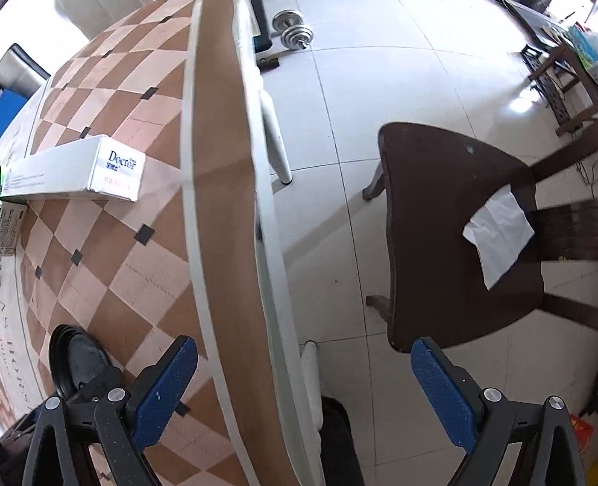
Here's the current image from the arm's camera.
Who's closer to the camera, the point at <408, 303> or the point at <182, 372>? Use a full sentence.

When the point at <408, 303> and the point at <182, 372> are compared by distance to the camera, the closer is the point at <182, 372>.

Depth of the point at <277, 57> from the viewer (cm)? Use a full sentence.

From the lens, the point at <277, 57> is about 93.8 centimeters away.

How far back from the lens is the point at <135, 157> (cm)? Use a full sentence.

Along the camera's viewing axis, the point at <135, 157> is 14.7 centimeters out.

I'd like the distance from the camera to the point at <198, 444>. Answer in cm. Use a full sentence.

From the look of it, the point at <198, 444> is 13.4 centimeters from the camera.

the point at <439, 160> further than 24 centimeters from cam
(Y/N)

Y

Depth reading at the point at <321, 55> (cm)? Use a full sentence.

The camera is separated from the point at <321, 55> by 91.6 centimeters.

